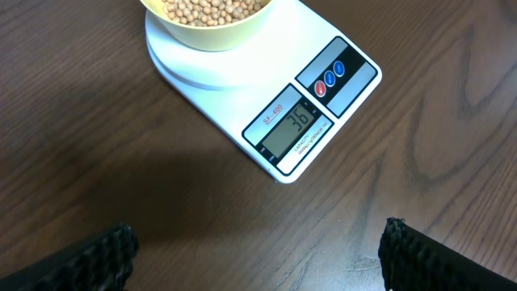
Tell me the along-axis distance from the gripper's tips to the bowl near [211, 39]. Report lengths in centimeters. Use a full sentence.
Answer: Looking down the gripper's axis, the fingertips are behind the bowl near [211, 39] by 15.5cm.
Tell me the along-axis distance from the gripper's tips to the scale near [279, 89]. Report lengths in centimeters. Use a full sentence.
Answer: Looking down the gripper's axis, the fingertips are behind the scale near [279, 89] by 16.6cm.
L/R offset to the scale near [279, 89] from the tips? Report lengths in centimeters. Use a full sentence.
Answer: The left/right gap between the gripper fingers and the scale near [279, 89] measures 1.7cm right.
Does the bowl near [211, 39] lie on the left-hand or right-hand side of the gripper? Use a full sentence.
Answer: Aligning the TCP with the bowl near [211, 39] requires a shift to the left.
